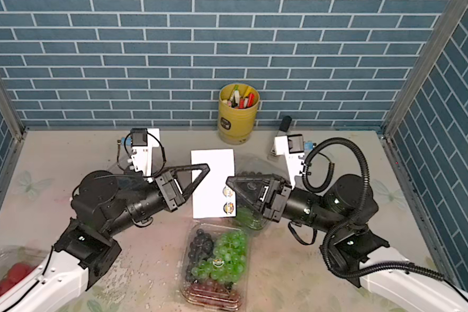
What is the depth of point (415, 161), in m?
1.151
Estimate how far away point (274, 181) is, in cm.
65.2
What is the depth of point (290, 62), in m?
1.091
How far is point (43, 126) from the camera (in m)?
1.269
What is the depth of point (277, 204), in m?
0.626
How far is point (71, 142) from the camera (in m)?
1.200
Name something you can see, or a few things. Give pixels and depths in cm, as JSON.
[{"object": "clear box of mixed grapes", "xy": [216, 257], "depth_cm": 87.2}, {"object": "yellow pen cup", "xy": [237, 108], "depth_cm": 109.4}]
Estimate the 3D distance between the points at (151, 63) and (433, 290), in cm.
84.7
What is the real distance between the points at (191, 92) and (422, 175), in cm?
70.9
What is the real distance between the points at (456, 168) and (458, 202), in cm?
8.5
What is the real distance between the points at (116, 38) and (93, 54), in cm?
8.5
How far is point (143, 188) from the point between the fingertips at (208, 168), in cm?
12.1
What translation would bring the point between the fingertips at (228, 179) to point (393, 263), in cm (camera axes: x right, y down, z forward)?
22.6, 11.6, -12.0
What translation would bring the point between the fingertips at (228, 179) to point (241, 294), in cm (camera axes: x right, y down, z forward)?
4.8, 26.4, 18.4
